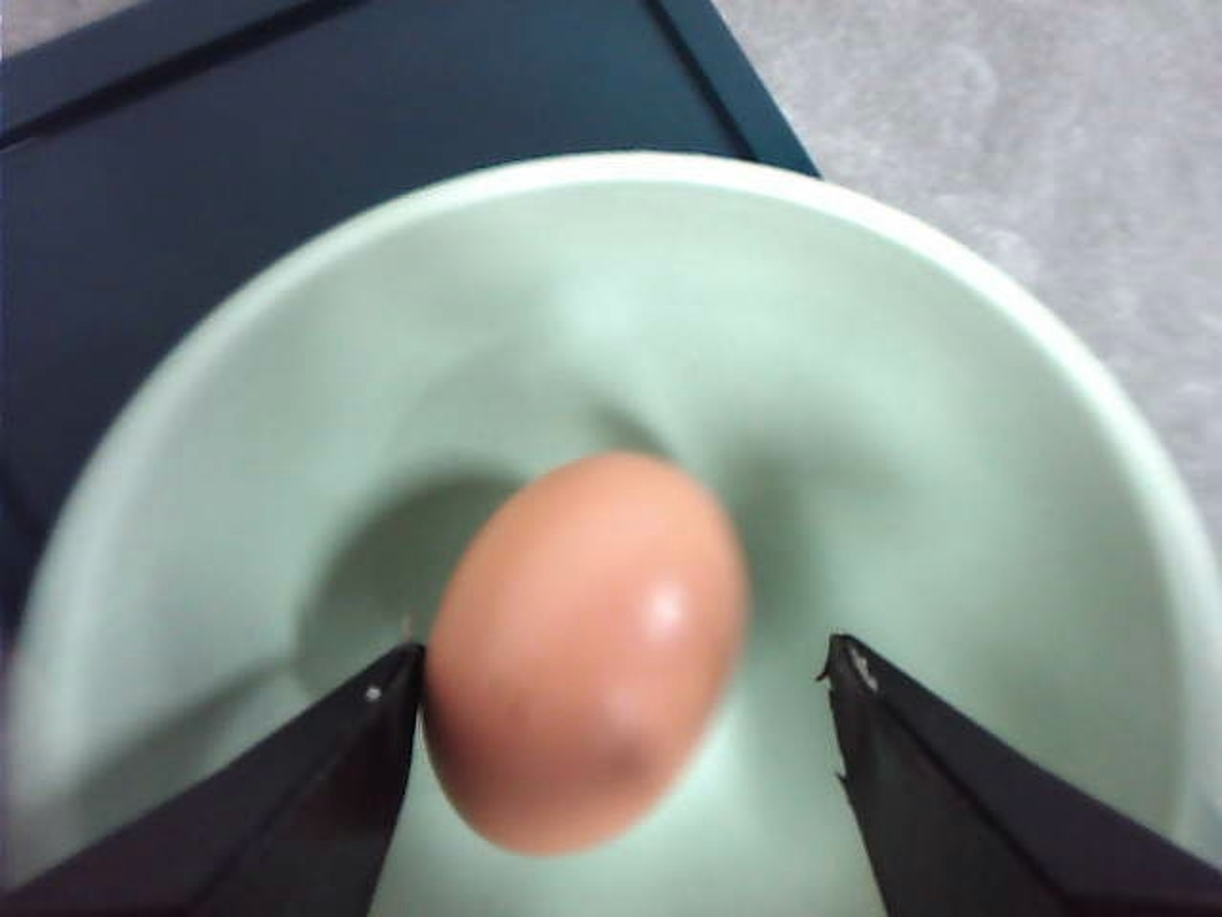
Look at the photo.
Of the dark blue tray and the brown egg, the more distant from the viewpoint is the dark blue tray.
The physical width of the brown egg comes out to 0.038 metres.
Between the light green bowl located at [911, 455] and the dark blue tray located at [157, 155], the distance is 0.139 metres.
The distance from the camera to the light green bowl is 0.137 metres.
